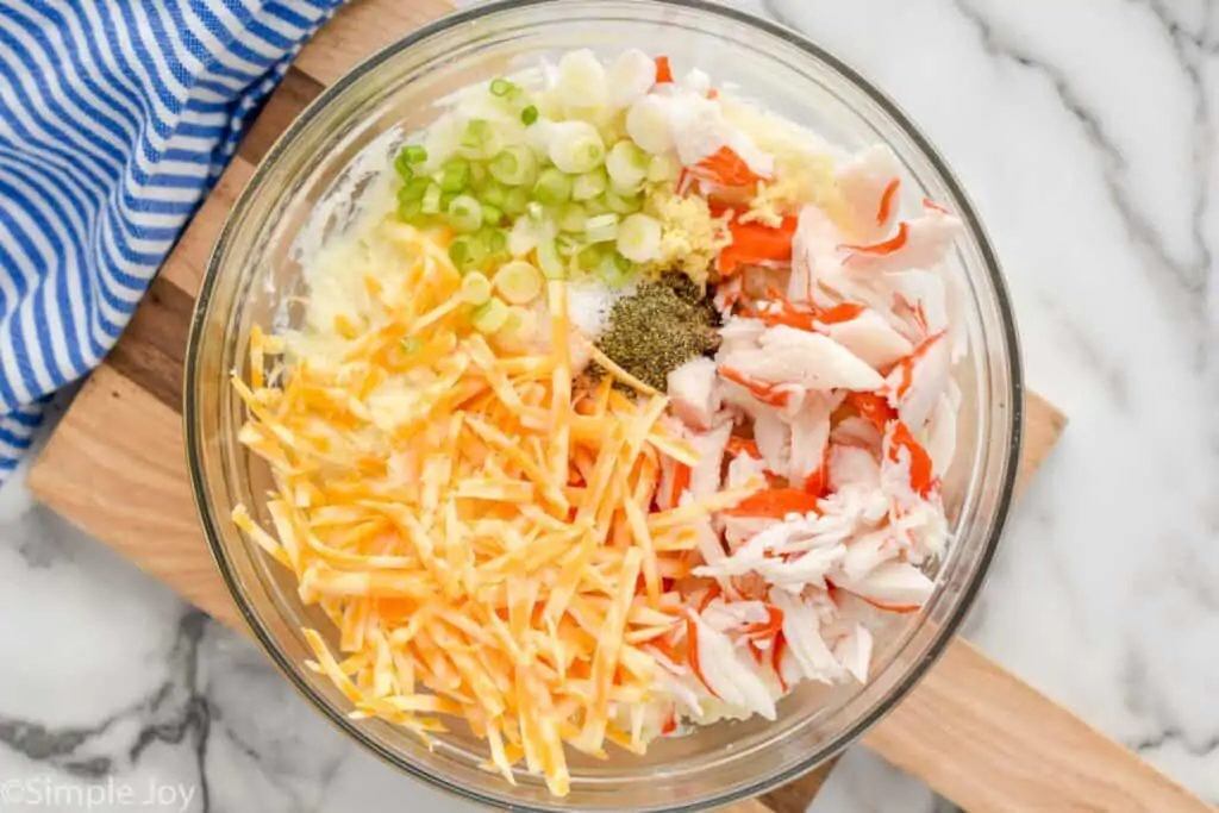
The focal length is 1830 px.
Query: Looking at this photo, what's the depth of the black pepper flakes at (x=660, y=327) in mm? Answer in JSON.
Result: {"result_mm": 499}
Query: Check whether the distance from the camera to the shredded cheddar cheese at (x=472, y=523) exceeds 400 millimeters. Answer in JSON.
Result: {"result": true}
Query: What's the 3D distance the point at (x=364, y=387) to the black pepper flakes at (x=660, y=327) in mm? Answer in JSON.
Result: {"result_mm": 81}
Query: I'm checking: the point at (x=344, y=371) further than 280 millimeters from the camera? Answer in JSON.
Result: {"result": true}
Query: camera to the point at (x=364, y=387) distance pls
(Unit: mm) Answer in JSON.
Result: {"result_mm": 494}
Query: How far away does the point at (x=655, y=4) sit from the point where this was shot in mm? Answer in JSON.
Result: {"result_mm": 529}
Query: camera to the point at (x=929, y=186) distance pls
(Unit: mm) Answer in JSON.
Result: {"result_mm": 526}
